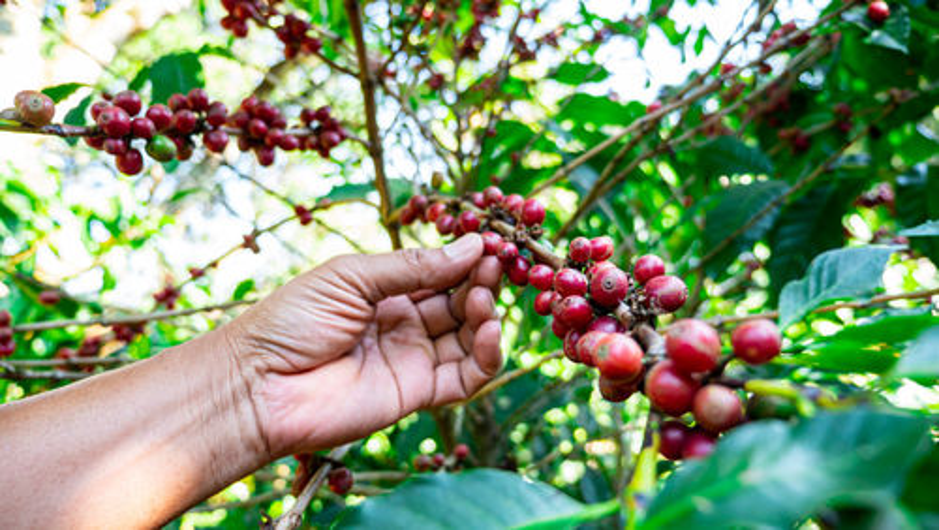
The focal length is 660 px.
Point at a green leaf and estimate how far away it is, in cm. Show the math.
Location: (834, 280)
Edges: (780, 309), (898, 247)
Size in the image = sqrt((898 - 780)**2 + (309 - 247)**2) = 133 px
True size ~ 4.8 cm
Distance from the camera = focal length * true size / size in the image = 660 * 4.8 / 133 = 23.8 cm
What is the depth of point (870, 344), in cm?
23.1
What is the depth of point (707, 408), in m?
0.196
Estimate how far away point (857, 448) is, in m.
0.156
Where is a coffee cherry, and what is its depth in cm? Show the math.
Location: (671, 388)
Edges: (652, 367), (688, 410)
Size in the image = sqrt((688 - 652)**2 + (410 - 367)**2) = 56 px
True size ~ 1.7 cm
Distance from the camera = focal length * true size / size in the image = 660 * 1.7 / 56 = 20.0 cm
